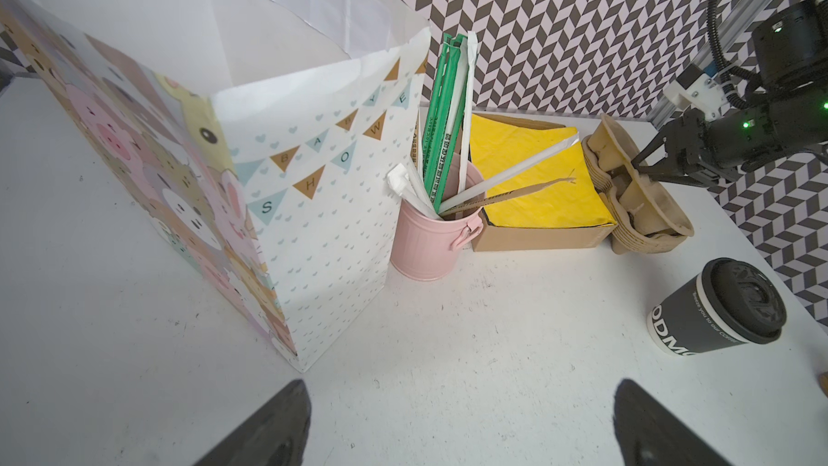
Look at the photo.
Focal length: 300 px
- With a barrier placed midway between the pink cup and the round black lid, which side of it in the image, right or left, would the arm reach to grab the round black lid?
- right
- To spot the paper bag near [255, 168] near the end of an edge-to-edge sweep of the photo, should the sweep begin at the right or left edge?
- right
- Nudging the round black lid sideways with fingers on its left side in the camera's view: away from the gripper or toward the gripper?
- away from the gripper
